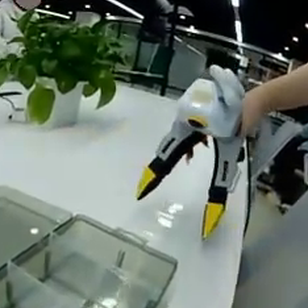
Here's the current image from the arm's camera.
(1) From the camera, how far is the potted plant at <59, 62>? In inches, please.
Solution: 24.2 inches.
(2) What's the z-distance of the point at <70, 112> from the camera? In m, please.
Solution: 0.709 meters.
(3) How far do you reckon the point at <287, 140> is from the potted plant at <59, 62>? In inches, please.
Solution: 42.2 inches.
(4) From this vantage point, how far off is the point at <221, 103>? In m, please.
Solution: 0.306 meters.
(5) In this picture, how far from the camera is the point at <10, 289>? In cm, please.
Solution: 18.4 centimeters.
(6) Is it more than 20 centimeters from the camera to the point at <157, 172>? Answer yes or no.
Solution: Yes.
